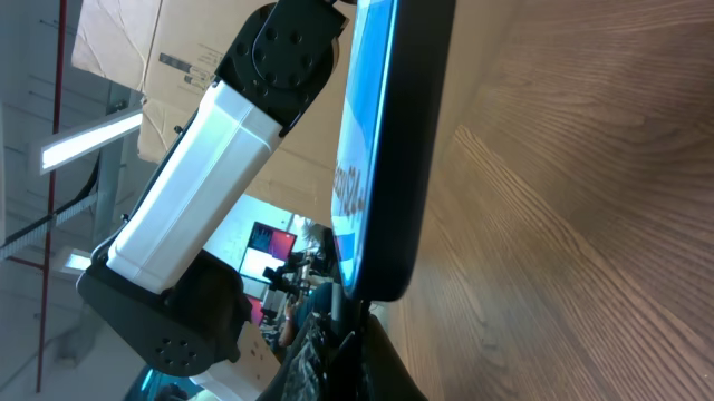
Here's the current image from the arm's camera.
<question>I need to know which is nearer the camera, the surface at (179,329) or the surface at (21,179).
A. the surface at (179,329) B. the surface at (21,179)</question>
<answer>A</answer>
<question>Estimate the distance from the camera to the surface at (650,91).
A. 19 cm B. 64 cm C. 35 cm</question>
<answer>C</answer>
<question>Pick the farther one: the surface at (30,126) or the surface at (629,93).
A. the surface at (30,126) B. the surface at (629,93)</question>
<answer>A</answer>
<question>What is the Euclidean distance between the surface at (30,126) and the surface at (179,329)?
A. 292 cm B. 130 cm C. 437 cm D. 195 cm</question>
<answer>C</answer>
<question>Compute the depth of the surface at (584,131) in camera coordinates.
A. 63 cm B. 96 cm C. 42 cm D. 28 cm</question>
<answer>C</answer>
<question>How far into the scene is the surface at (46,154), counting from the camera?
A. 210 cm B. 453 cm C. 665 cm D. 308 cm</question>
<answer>D</answer>
